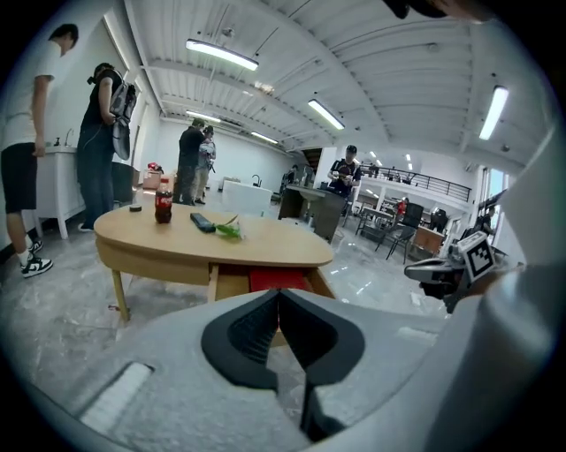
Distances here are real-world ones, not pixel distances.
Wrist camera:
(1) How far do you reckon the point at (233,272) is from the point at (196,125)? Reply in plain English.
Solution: ~8.1 ft
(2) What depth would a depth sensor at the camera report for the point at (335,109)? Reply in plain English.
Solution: 8.3 ft or so.
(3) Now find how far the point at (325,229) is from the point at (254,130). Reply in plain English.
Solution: About 15.5 ft.
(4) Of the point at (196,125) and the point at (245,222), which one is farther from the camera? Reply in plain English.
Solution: The point at (196,125), I'd say.
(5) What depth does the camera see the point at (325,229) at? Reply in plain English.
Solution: Maybe 5.6 ft.
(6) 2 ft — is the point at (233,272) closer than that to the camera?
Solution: Yes
